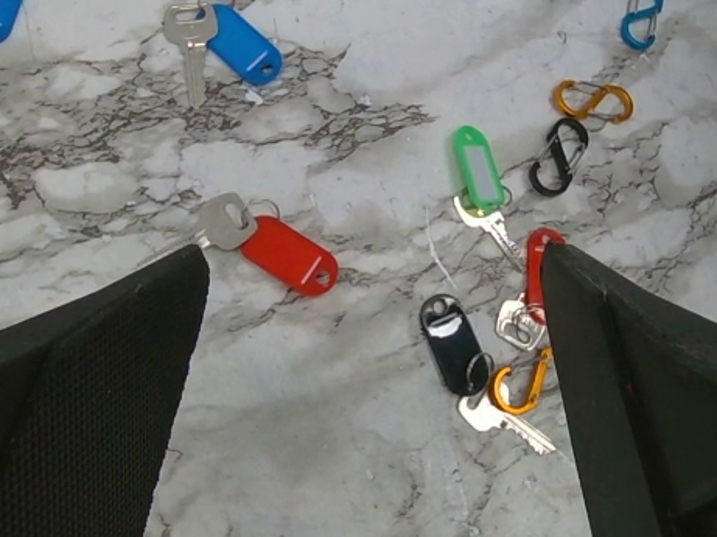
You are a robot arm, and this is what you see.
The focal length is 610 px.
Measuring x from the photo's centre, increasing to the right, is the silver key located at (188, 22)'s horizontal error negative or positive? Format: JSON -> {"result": "negative"}
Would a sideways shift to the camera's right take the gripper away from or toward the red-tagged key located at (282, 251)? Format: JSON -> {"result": "away from"}
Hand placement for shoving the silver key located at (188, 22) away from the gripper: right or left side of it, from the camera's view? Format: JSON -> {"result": "right"}
